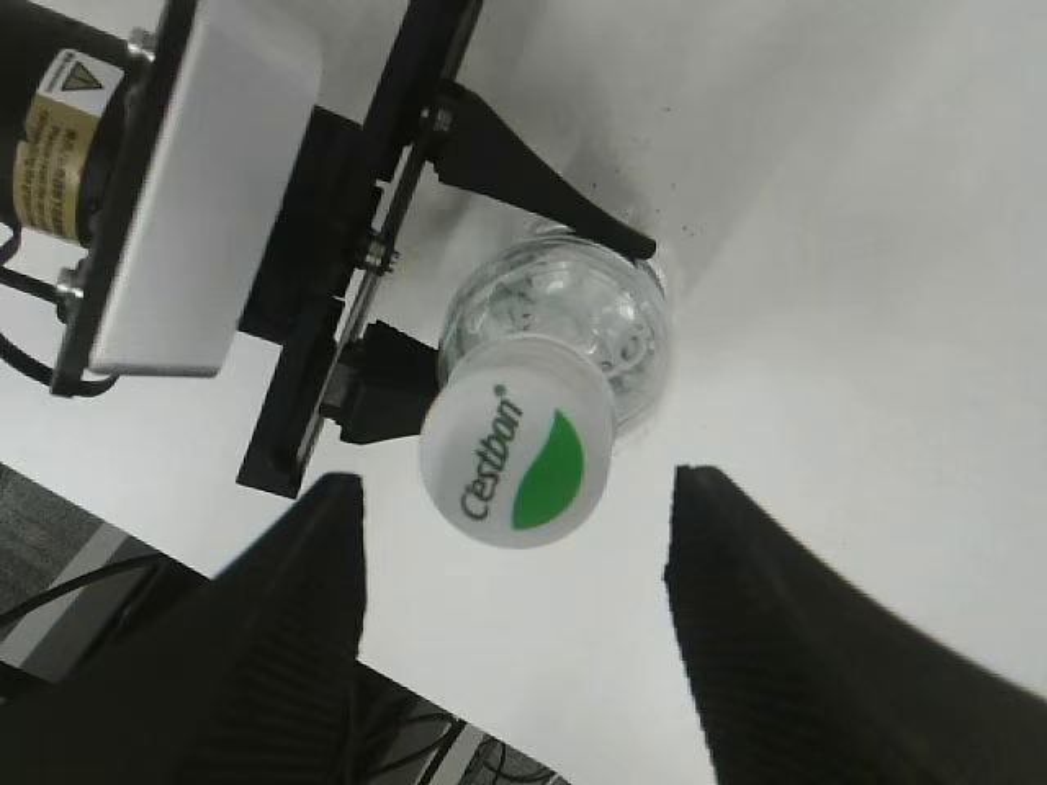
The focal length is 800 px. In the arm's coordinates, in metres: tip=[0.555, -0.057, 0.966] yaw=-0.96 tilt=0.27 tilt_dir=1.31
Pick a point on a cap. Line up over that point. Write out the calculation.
Cap: pixel (519, 463)
Going straight down, the gripper lands at: (528, 507)
Error right in the picture ≈ -0.002 m
Error up in the picture ≈ 0.008 m
Picture right, in the arm's axes = (cos(yaw), sin(yaw)) = (cos(-0.96), sin(-0.96)) = (0.574, -0.819)
Picture up, in the arm's axes = (-sin(yaw), cos(yaw)) = (0.819, 0.574)
Move = error right × picture right + error up × picture up = -0.002 × (0.574, -0.819) + 0.008 × (0.819, 0.574) = (0.005, 0.006) m
New position = tip + move = (0.555, -0.057) + (0.005, 0.006) = (0.560, -0.051) m
Length of the move = √(0.005² + 0.006²) = 0.008 m
Lined up to begin with (within 0.02 m)? 0.008 < 0.02, so yes
